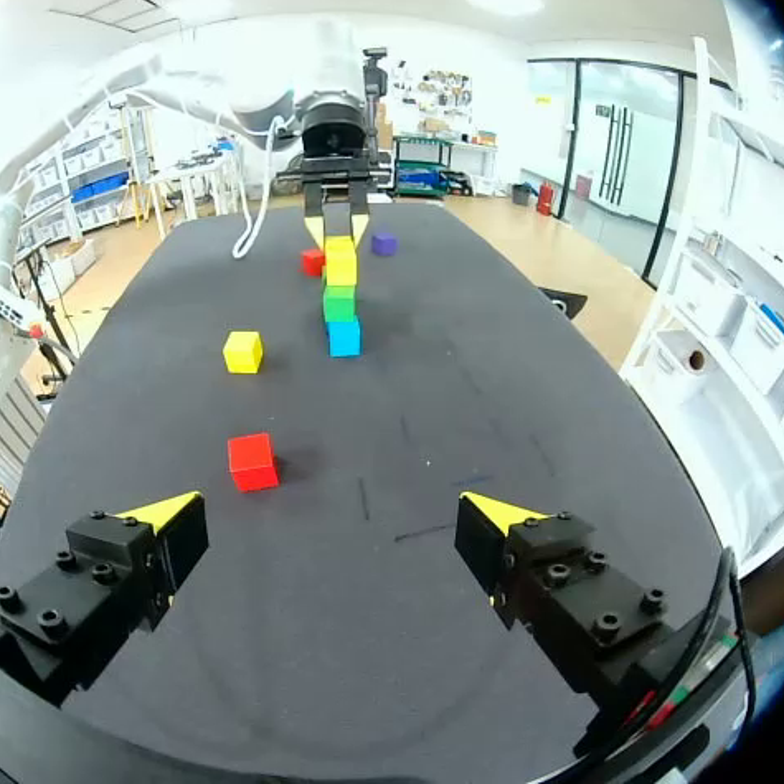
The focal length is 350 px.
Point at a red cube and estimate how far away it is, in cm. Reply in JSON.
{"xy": [251, 461], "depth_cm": 23.2}
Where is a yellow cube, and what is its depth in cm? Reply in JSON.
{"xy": [342, 263], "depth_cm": 34.1}
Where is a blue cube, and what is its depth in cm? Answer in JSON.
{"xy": [345, 337], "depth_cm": 35.0}
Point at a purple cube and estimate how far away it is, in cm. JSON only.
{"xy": [383, 243], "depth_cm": 54.1}
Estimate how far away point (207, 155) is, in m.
2.27
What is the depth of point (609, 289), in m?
2.25
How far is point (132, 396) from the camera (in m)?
0.32
